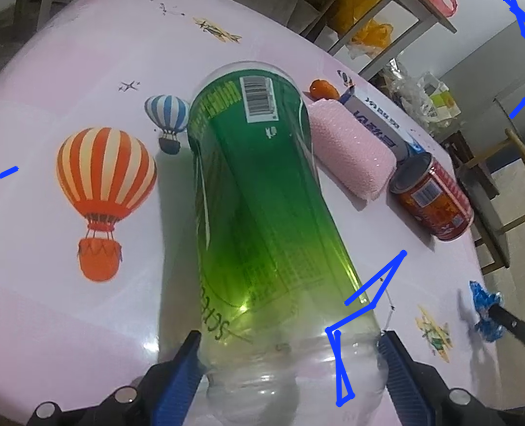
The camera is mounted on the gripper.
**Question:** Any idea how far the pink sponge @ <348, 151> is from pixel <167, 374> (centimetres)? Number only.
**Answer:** 22.2

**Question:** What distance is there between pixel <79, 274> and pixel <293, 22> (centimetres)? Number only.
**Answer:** 140.5

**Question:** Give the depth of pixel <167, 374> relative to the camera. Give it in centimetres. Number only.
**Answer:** 8.1

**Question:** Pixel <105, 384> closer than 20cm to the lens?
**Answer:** Yes

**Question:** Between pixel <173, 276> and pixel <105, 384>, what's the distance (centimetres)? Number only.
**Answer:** 6.2

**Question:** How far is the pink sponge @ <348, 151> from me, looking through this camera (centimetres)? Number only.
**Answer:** 24.8

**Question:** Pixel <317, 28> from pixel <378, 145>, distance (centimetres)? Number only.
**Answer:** 146.2

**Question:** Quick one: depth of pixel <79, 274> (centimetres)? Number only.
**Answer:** 11.4

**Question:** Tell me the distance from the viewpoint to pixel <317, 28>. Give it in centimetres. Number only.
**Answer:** 138.2

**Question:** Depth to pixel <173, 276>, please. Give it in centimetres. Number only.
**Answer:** 13.9

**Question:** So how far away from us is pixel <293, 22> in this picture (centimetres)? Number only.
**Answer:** 116.7

